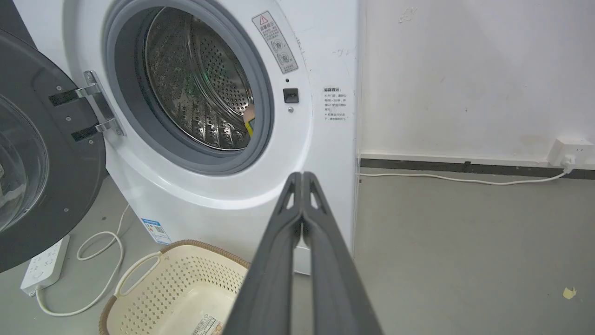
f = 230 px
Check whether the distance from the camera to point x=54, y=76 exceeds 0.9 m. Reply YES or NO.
NO
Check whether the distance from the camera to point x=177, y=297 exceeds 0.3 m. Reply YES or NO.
YES
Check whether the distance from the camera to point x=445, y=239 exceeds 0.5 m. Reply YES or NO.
YES
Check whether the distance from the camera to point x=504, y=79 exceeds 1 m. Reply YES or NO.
NO
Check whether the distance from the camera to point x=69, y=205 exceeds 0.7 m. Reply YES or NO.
NO
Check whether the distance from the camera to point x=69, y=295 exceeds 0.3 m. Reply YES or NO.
YES
